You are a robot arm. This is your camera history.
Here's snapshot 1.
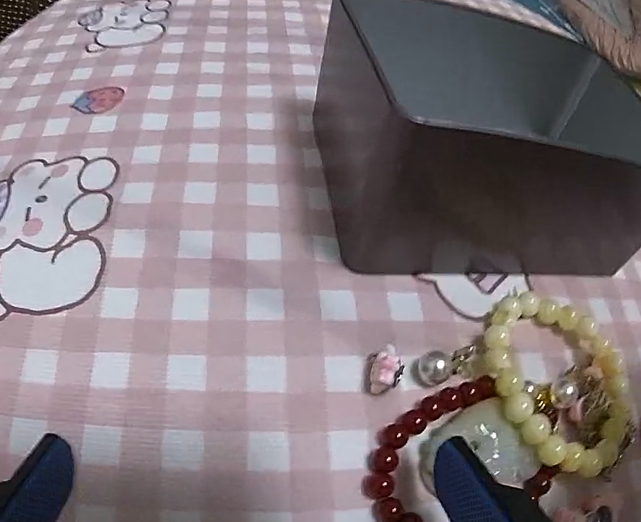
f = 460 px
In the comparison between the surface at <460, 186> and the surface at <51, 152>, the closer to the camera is the surface at <460, 186>.
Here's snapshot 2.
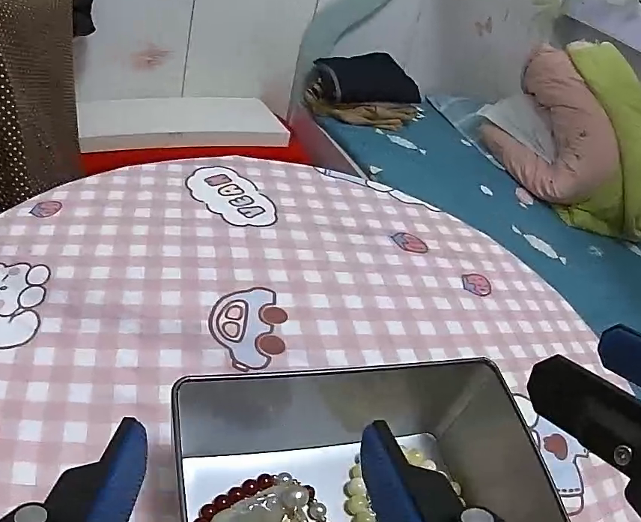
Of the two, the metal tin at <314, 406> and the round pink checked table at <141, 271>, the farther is the round pink checked table.
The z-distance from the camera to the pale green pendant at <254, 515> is 7 inches.
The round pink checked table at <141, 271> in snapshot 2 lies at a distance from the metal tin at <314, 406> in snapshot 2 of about 6 inches.
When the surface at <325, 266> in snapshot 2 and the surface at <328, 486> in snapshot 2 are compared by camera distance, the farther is the surface at <325, 266> in snapshot 2.
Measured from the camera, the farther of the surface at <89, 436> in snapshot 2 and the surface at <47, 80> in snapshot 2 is the surface at <47, 80> in snapshot 2.
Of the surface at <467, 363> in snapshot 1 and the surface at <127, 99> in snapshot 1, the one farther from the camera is the surface at <127, 99> in snapshot 1.
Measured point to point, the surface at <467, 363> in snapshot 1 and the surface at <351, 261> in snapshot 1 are 2 inches apart.
